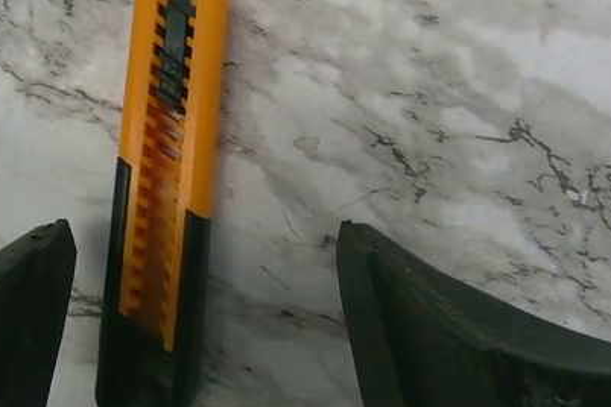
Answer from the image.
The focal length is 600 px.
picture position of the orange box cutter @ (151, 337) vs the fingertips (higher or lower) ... lower
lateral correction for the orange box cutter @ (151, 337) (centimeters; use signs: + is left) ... 1.2
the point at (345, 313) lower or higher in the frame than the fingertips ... lower
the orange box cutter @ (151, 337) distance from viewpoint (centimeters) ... 14.6
